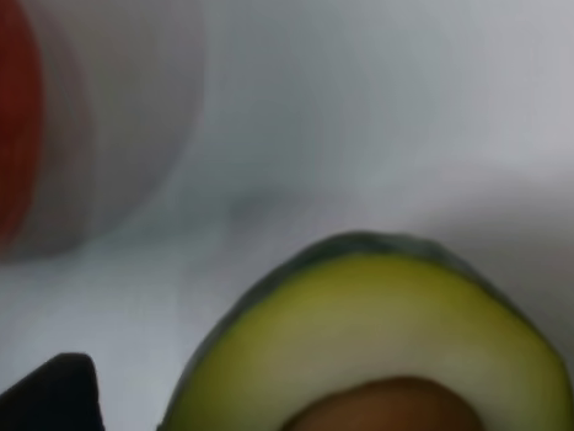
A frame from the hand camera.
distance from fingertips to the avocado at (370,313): 1.7 cm
